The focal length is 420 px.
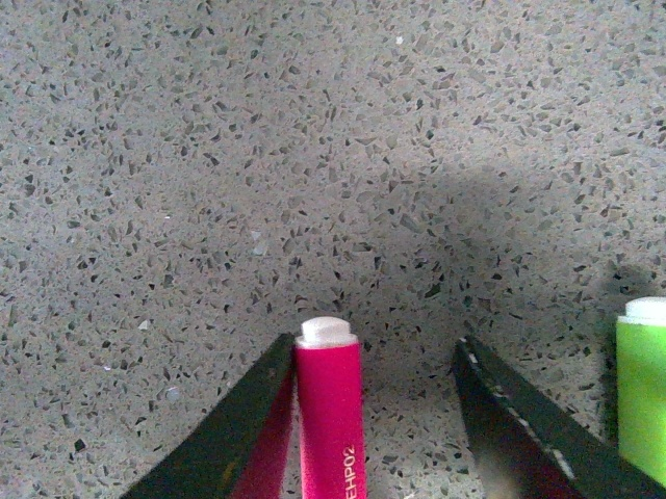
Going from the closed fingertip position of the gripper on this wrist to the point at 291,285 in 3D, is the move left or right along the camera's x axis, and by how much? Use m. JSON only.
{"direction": "left", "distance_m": 0.019}

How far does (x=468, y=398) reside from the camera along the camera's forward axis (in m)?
0.090

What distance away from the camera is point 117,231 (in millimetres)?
115

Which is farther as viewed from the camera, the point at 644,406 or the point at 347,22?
the point at 347,22

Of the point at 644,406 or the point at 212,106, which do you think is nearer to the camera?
the point at 644,406

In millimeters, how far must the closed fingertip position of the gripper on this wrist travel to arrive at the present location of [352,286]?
17

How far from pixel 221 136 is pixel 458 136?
0.212ft

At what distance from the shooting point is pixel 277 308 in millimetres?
111

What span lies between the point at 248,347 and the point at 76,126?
0.263 feet

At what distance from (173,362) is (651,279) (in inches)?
5.02

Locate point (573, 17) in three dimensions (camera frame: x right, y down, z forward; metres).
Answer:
(0.064, -0.064, 0.109)

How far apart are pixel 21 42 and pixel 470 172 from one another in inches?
5.25

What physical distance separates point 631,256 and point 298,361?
3.49 inches

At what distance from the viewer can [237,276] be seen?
0.113 m

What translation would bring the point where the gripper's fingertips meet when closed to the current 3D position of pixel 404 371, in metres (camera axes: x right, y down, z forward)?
(0.011, 0.008, 0.007)

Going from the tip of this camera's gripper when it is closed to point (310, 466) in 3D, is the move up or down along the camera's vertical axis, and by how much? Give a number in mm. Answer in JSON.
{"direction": "down", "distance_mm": 23}

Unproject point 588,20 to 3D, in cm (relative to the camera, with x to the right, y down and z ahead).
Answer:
(6.8, -6.2, 10.9)

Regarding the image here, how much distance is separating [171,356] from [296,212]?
0.052 metres

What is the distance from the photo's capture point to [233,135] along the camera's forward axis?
114 millimetres

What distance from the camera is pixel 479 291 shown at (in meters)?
0.107

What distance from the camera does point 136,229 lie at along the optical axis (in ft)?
0.378

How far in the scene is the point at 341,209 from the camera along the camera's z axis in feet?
0.366

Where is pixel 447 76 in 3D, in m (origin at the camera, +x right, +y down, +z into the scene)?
(0.031, -0.048, 0.111)

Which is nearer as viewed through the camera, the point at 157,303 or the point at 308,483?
the point at 308,483

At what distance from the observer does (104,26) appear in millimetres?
118
